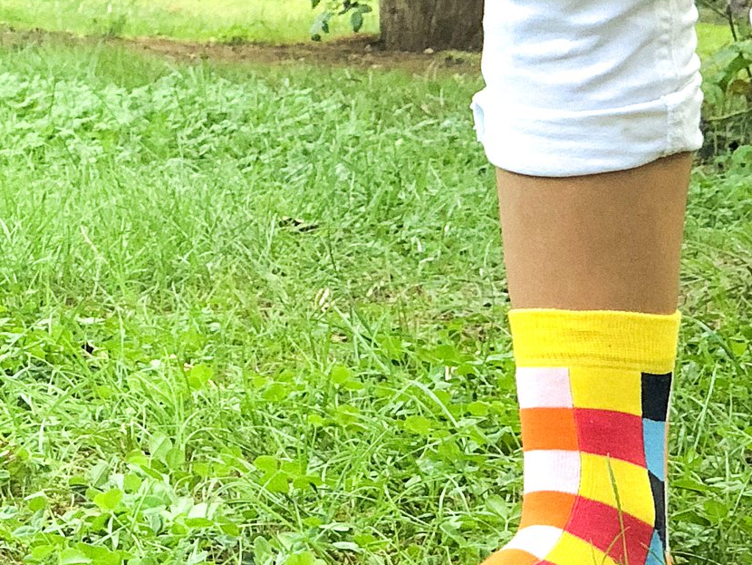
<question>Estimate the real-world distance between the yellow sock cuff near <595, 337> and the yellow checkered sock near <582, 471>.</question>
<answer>About 6 cm</answer>
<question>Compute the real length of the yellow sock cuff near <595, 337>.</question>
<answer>About 8 cm</answer>
